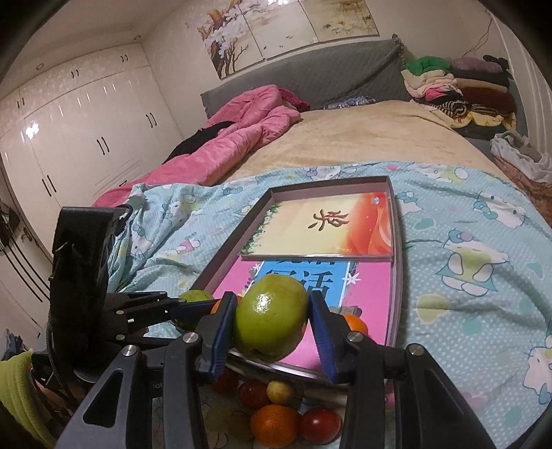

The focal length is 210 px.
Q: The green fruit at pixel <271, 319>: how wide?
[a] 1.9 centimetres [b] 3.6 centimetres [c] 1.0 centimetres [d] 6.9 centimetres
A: b
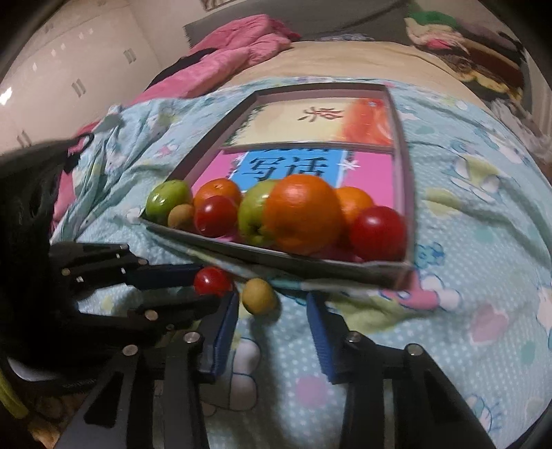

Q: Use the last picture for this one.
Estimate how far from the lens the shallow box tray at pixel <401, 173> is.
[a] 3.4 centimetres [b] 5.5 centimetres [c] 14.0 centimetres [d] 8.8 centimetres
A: c
